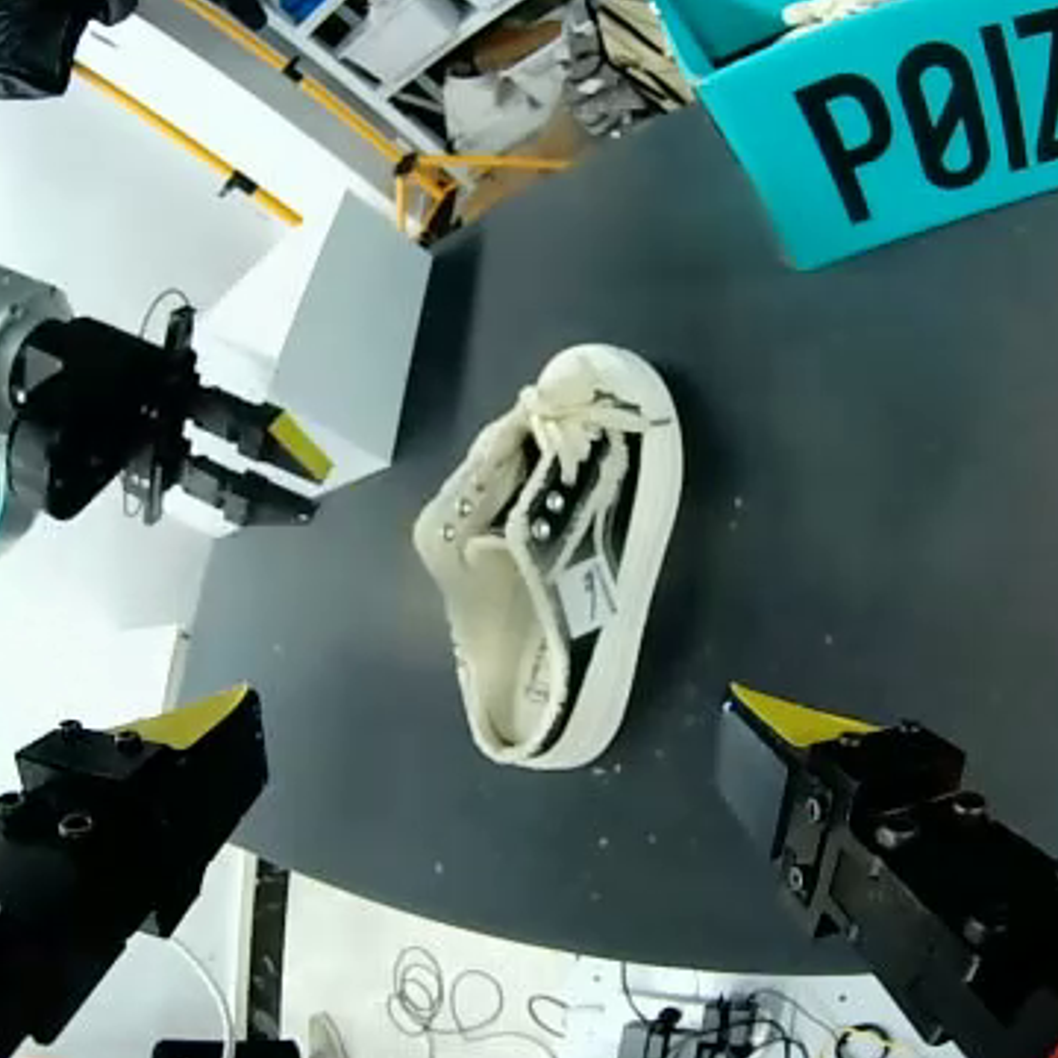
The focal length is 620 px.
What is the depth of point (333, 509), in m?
0.611
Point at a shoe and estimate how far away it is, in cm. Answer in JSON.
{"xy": [559, 553], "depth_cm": 32.4}
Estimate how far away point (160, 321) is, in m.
1.620
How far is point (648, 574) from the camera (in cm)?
30.3
